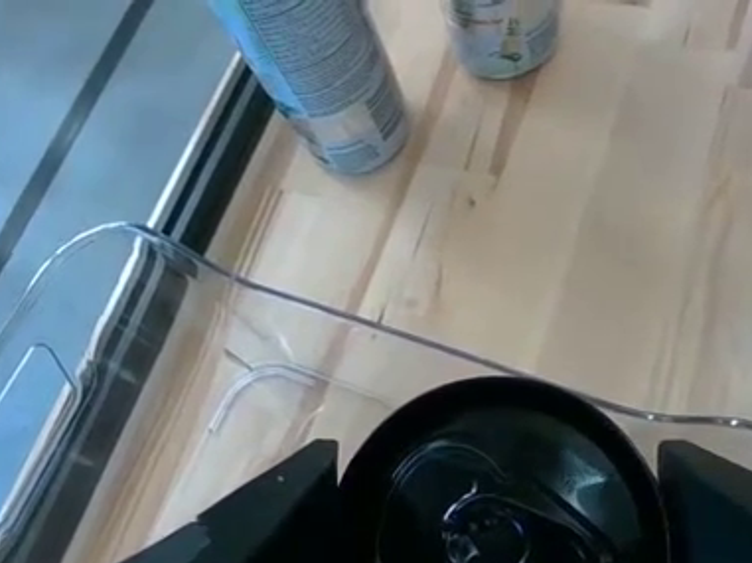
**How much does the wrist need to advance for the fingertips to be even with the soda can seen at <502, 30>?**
Approximately 23.2 cm.

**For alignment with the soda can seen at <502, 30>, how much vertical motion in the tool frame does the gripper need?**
Up by 9.8 cm.

